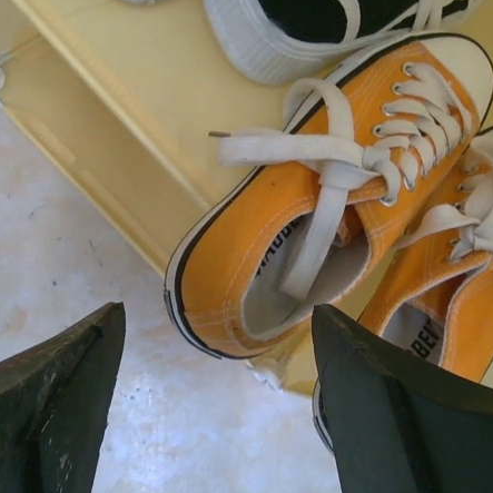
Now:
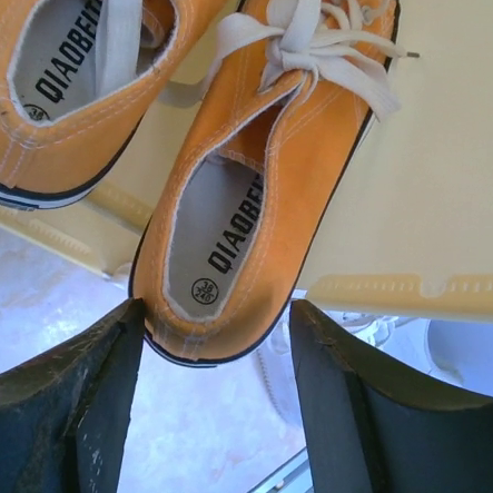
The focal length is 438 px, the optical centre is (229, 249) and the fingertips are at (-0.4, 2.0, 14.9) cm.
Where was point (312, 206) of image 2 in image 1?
[481, 357]
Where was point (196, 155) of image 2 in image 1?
[395, 301]
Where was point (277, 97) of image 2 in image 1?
[466, 268]
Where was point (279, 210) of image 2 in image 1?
[456, 357]
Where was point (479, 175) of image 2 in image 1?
out of view
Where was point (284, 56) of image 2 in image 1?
[476, 239]
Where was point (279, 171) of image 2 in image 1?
[458, 325]
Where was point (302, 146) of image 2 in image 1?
[476, 308]
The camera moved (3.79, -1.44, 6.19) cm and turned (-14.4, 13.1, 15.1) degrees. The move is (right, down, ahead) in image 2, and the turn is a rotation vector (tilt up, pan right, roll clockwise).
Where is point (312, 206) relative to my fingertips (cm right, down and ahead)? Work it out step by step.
Same point in image 1: (481, 357)
Lens distortion: too large to triangulate
Estimated depth: about 17.2 cm
Right of the camera = (x - centre x) * depth / focal length = (312 - 229) * 17.2 / 438 = 3.3 cm
Down from the camera = (y - centre y) * depth / focal length = (206 - 249) * 17.2 / 438 = -1.7 cm
From the fingertips = (right, down, depth) - fingertips = (3.3, -1.7, 17.2) - (-0.4, 2.0, 14.9) = (3.7, -3.7, 2.3) cm
Would closing now pinch that exact spot? no
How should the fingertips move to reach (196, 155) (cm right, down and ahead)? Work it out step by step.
Same point in image 1: (395, 301)
Lens distortion: small
Corrected for the turn = (395, 301) rotated by (14.4, -13.1, -15.1) degrees = (283, 161)
Parallax in x = 283 - 196 = 87 px
Pixels from centre = 283 - 229 = 54 px
Depth = (focal length * move right - pixels from centre * move ahead) / parallax = (438 * 3.79 - 54 * 6.19) / 87 = (1660.02 - 334.26) / 87 = 1325.76 / 87 = 15.2 cm
Right of the camera = (x - centre x) * depth / focal length = (196 - 229) * 15.2 / 438 = -1.1 cm
Down from the camera = (y - centre y) * depth / focal length = (155 - 249) * 15.2 / 438 = -3.3 cm
From the fingertips = (right, down, depth) - fingertips = (-1.1, -3.3, 15.2) - (-0.4, 2.0, 14.9) = (-0.7, -5.3, 0.3) cm
Would closing now pinch that exact spot? no
